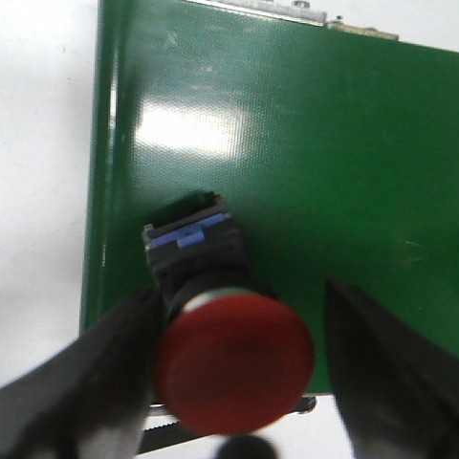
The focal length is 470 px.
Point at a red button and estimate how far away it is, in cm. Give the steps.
Location: (233, 363)
Edge pixels: (159, 397), (308, 333)
Size in the image = sqrt((308 - 159)^2 + (397 - 333)^2) = 162 px
Real size ≈ 3.5 cm
Depth = focal length * real size / size in the image = 470 * 3.5 / 162 = 10.2 cm
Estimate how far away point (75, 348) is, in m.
0.08
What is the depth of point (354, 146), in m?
0.19
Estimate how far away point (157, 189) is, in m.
0.17
